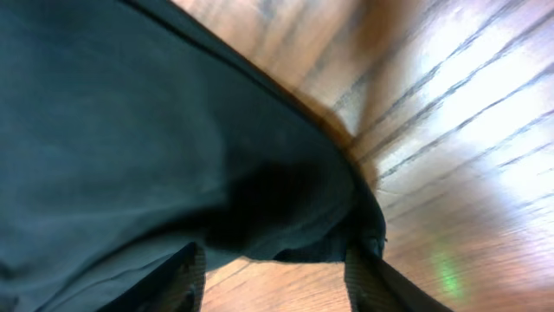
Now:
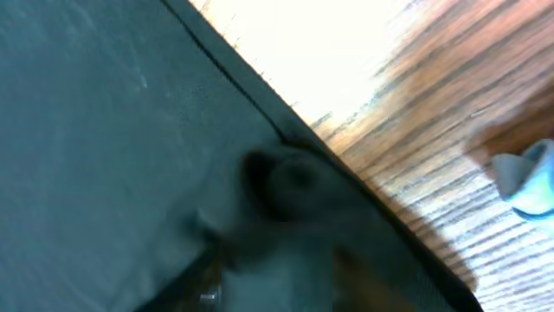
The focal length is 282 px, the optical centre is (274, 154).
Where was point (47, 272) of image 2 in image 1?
out of view
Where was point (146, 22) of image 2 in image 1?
out of view
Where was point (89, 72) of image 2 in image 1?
out of view
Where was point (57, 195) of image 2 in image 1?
out of view
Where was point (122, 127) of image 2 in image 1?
out of view
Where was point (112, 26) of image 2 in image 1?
out of view
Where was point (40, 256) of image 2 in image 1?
out of view
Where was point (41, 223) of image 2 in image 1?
out of view
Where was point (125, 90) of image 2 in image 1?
out of view
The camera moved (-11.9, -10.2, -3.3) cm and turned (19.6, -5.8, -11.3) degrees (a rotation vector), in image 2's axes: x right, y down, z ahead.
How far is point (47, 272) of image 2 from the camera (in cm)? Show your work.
Match in image 1: out of view, so can't triangulate
Depth by eye: about 25.0 cm
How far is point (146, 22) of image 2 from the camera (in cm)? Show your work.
Match in image 1: out of view, so can't triangulate
Depth by eye: about 12.7 cm
